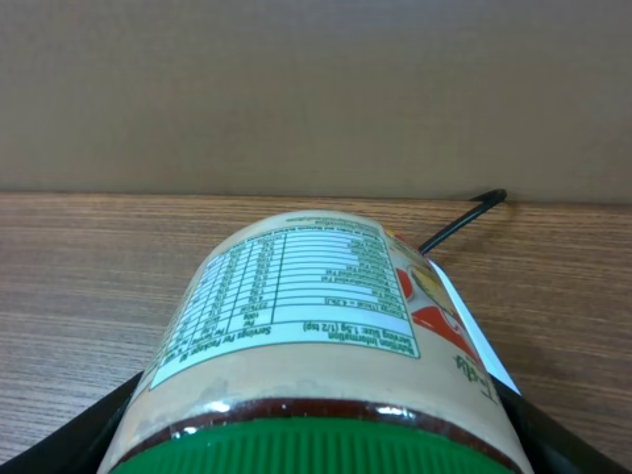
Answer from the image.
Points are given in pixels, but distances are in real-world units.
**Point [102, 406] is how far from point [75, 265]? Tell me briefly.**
Best guess: 242 millimetres.

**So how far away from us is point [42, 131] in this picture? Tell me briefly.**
It's 278 millimetres away.

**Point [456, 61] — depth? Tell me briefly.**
187 millimetres, roughly.

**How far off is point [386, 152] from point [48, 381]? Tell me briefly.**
The distance is about 230 millimetres.

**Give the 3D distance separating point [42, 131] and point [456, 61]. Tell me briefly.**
Approximately 258 millimetres.

